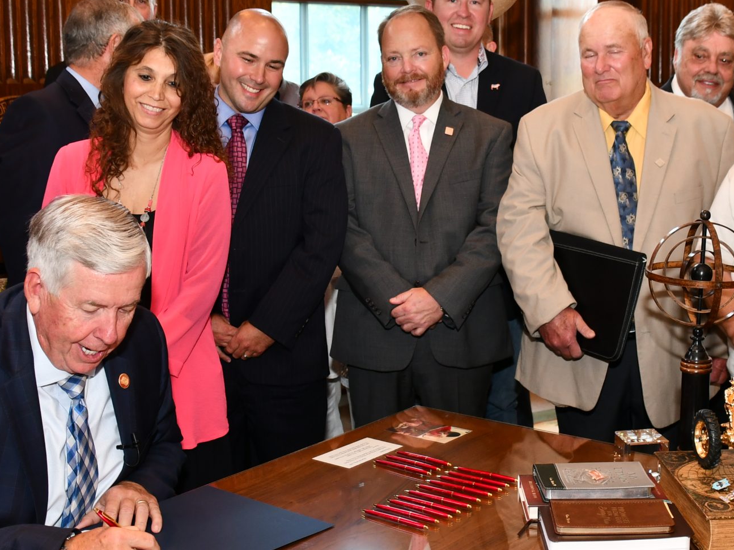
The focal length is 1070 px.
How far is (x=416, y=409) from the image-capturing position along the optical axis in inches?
104

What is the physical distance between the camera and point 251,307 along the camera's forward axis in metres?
3.16

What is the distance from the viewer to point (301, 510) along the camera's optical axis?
6.51 ft

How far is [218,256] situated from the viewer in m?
2.90

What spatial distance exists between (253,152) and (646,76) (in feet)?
3.85

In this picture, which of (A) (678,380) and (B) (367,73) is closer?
(A) (678,380)

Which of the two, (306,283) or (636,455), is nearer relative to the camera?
(636,455)

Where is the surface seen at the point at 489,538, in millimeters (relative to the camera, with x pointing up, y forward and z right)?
(-455, 1849, 213)

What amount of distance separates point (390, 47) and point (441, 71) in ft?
0.58

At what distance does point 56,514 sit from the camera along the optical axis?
6.47 ft

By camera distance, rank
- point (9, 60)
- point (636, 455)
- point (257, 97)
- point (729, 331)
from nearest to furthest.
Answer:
point (636, 455) → point (729, 331) → point (257, 97) → point (9, 60)

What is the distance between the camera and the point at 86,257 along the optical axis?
1811mm

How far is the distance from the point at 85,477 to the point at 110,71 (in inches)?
49.4

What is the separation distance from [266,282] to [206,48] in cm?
191

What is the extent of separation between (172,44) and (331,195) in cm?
65

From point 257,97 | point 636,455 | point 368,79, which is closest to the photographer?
point 636,455

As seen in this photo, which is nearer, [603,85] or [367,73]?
[603,85]

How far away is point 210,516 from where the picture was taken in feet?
6.36

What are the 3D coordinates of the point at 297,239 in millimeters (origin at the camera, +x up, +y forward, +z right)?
(107, 3231, -203)

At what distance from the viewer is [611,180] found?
120 inches

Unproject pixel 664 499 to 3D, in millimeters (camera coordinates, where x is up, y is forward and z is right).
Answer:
(-399, 1876, 529)

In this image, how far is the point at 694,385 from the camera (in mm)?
2244

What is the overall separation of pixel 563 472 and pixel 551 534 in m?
0.21
